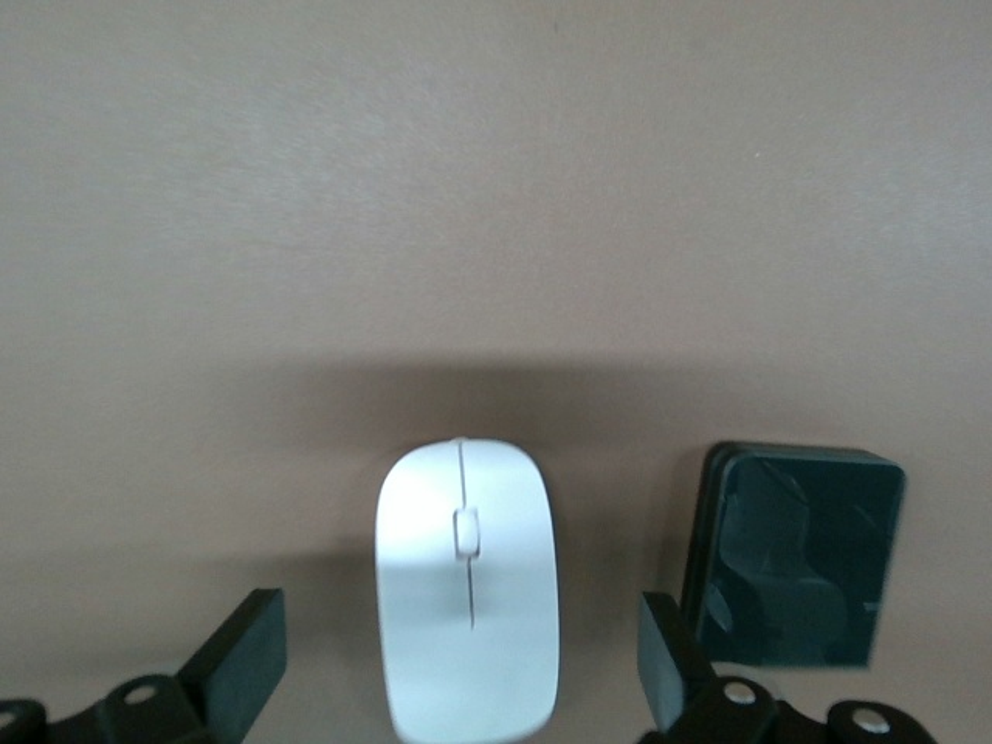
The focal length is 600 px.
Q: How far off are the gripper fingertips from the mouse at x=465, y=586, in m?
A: 0.021 metres
